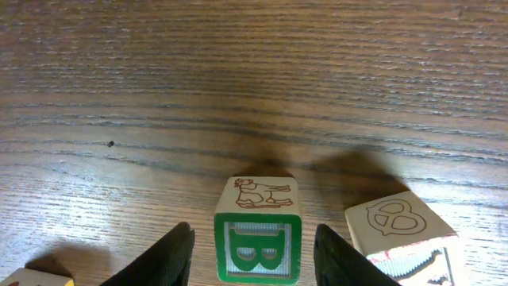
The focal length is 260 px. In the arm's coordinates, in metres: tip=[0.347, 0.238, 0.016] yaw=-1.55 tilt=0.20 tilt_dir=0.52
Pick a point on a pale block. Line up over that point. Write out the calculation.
Pale block: at (405, 238)
Where the gripper would land: (251, 236)
Gap right in the image: about 0.054 m
Gap up in the image: about 0.003 m
Image right, in the arm's axes = (cos(yaw), sin(yaw)) = (cos(-1.55), sin(-1.55)) = (0.021, -1.000)
Image up, in the arm's axes = (-sin(yaw), cos(yaw)) = (1.000, 0.021)
Move = gap right * image right + gap up * image up = 0.054 * (0.021, -1.000) + 0.003 * (1.000, 0.021) = (0.004, -0.054) m
New position = tip + move = (0.347, 0.238) + (0.004, -0.054) = (0.351, 0.184) m
Distance to move = sqrt(0.004^2 + (-0.054)^2) = 0.054 m
Lined up before moving (within 0.02 m)? 0.054 >= 0.02, so no
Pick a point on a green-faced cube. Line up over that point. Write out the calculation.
Green-faced cube: at (258, 221)
Where the gripper would land: (251, 236)
Gap right in the image: about 0.003 m
Gap up in the image: about 0.010 m
Image right, in the arm's axes = (cos(yaw), sin(yaw)) = (cos(-1.55), sin(-1.55)) = (0.021, -1.000)
Image up, in the arm's axes = (-sin(yaw), cos(yaw)) = (1.000, 0.021)
Move = gap right * image right + gap up * image up = 0.003 * (0.021, -1.000) + 0.010 * (1.000, 0.021) = (0.010, -0.003) m
New position = tip + move = (0.347, 0.238) + (0.010, -0.003) = (0.357, 0.235) m
Distance to move = sqrt(0.010^2 + (-0.003)^2) = 0.010 m
Lined up before moving (within 0.02 m)? 0.010 < 0.02, so yes
